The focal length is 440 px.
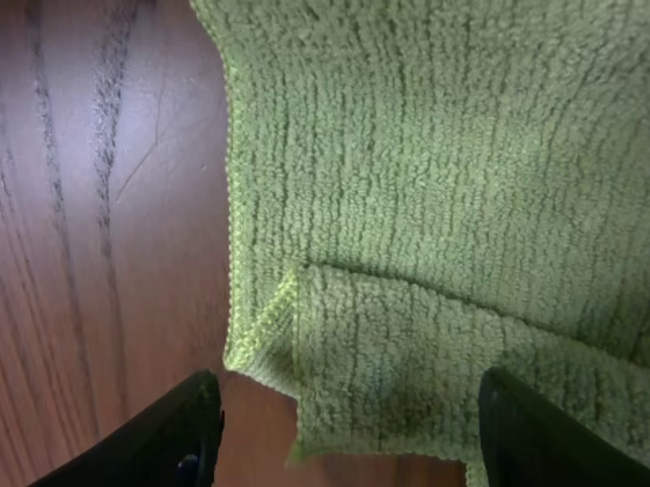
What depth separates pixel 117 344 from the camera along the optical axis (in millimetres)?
141

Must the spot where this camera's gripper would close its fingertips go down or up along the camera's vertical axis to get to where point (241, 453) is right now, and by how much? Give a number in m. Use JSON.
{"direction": "down", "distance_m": 0.035}

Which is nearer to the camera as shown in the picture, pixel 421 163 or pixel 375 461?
pixel 421 163

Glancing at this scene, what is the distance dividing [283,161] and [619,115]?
8.1cm

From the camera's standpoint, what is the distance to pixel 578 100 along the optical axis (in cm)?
9.9

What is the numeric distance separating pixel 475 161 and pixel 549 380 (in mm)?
56

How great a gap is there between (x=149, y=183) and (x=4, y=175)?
0.143 feet

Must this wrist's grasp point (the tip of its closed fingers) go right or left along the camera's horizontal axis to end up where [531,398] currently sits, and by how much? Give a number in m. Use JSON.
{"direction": "right", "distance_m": 0.032}

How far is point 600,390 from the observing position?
0.10 m

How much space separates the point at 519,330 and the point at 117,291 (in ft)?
0.38

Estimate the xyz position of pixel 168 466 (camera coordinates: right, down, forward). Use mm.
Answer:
(-25, 36, 72)

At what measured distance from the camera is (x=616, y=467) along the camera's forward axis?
0.06m

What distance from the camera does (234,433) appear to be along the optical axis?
0.14m

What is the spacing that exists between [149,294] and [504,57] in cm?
11.6

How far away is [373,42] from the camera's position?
0.335ft

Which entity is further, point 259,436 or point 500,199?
point 259,436

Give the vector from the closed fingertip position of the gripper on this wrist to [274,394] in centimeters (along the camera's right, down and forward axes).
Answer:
(-2.0, 1.3, 4.4)

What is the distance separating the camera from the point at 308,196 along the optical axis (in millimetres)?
115

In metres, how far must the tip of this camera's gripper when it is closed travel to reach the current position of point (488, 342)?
0.04

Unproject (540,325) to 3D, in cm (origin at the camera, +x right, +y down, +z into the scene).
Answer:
(5.7, 2.2, 11.3)

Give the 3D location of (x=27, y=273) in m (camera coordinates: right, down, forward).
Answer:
(-0.091, 0.009, 0.138)

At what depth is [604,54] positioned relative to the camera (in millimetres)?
94

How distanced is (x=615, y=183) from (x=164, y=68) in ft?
0.39

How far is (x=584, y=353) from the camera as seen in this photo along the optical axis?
10.6 centimetres
